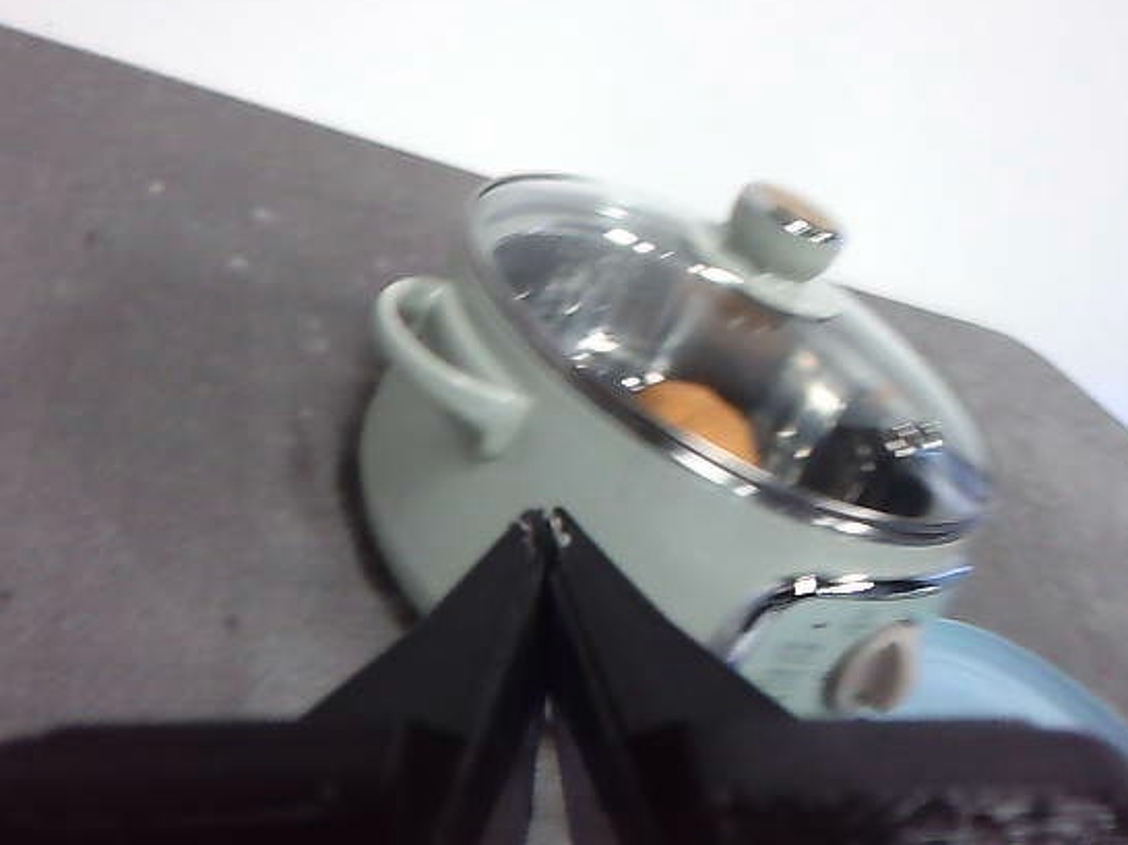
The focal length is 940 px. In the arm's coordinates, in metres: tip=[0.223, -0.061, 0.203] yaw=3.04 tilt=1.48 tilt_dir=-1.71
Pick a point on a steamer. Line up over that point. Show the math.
Steamer: pixel (674, 476)
Where the gripper would land: below the image
Gap right in the image ~ 0.068 m
Gap up in the image ~ 0.134 m
Image right, in the arm's axes = (cos(yaw), sin(yaw)) = (cos(3.04), sin(3.04)) = (-0.995, 0.101)
Image up, in the arm's axes = (-sin(yaw), cos(yaw)) = (-0.101, -0.995)
Move = gap right * image right + gap up * image up = 0.068 * (-0.995, 0.101) + 0.134 * (-0.101, -0.995) = (-0.081, -0.126) m
New position = tip + move = (0.223, -0.061) + (-0.081, -0.126) = (0.142, -0.187) m
Distance to move = sqrt((-0.081)**2 + (-0.126)**2) = 0.150 m
Already lined up (within 0.02 m)? 0.150 >= 0.02, so no
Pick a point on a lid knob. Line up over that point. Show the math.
Lid knob: pixel (781, 226)
Where the gripper would land: below the image
Gap right in the image ~ 0.093 m
Gap up in the image ~ 0.227 m
Image right, in the arm's axes = (cos(yaw), sin(yaw)) = (cos(3.04), sin(3.04)) = (-0.995, 0.101)
Image up, in the arm's axes = (-sin(yaw), cos(yaw)) = (-0.101, -0.995)
Move = gap right * image right + gap up * image up = 0.093 * (-0.995, 0.101) + 0.227 * (-0.101, -0.995) = (-0.115, -0.216) m
New position = tip + move = (0.223, -0.061) + (-0.115, -0.216) = (0.108, -0.277) m
Distance to move = sqrt((-0.115)**2 + (-0.216)**2) = 0.245 m
Already lined up (within 0.02 m)? 0.245 >= 0.02, so no
